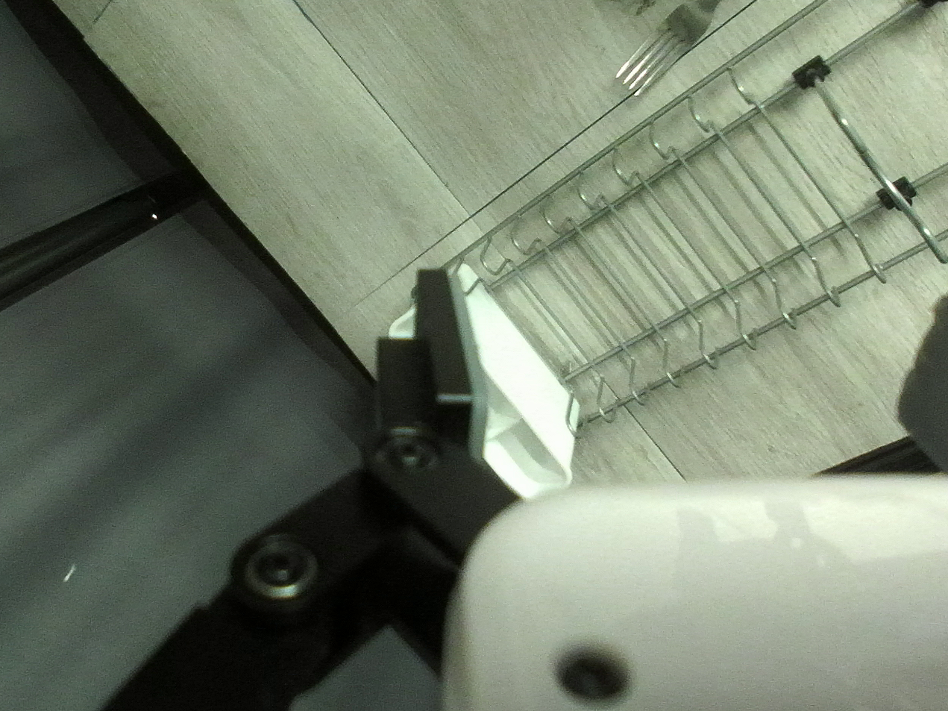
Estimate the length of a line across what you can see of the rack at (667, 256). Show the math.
Actual size ≈ 16.5 cm
Opposite edges: (709, 74), (858, 285)
Size in the image = √((858 - 709)² + (285 - 74)²) = 258 px
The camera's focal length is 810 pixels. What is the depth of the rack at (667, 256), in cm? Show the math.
Depth = focal length · actual size / size in the image = 810 · 16.5 / 258 = 51.8 cm
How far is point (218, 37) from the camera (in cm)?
60.7
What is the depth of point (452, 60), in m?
0.55
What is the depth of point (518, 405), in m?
0.53
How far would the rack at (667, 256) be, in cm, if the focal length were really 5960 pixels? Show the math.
Depth = focal length · actual size / size in the image = 5960 · 16.5 / 258 = 381.2 cm
